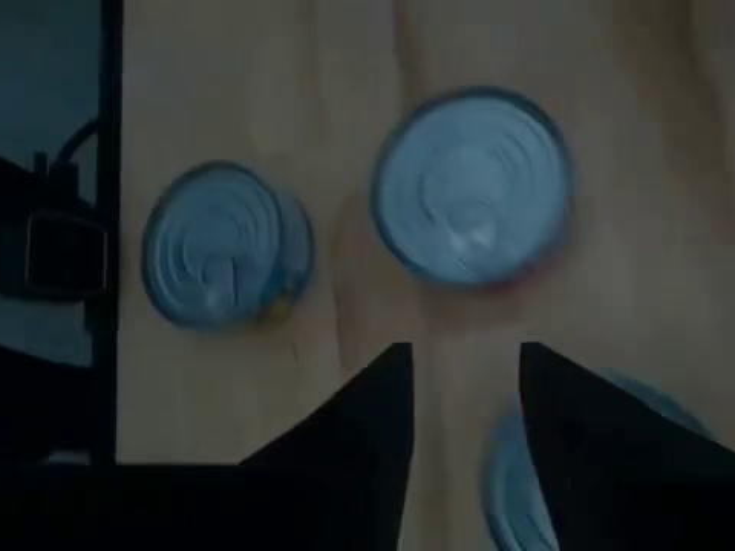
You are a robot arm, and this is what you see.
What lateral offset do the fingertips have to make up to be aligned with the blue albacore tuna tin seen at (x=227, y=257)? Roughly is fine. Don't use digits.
left ten centimetres
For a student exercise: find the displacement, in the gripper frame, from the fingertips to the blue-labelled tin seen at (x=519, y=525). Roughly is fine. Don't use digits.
right three centimetres, down nine centimetres, forward four centimetres
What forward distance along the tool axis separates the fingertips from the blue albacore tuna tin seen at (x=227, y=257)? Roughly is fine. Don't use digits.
thirteen centimetres
